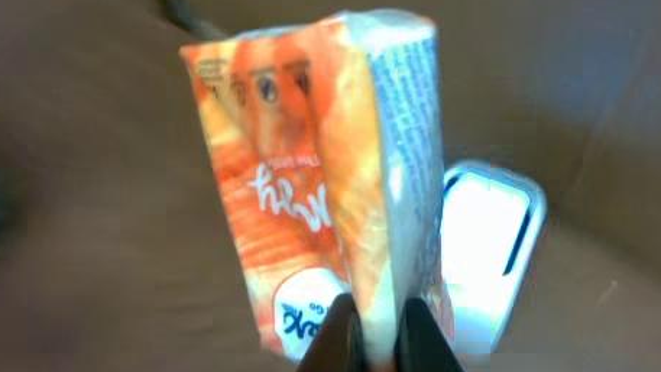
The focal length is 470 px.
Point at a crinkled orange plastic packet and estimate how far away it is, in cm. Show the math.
Location: (318, 97)
Edges: (305, 27), (376, 365)
Size in pixels = √((376 − 305)² + (365 − 27)²) = 345 px
Real size ≈ 6.0 cm
Distance = focal length × real size / size in pixels = 470 × 6.0 / 345 = 8.2 cm
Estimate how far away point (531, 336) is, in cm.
38.7
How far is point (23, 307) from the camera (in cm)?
42.4
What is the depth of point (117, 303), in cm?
42.1
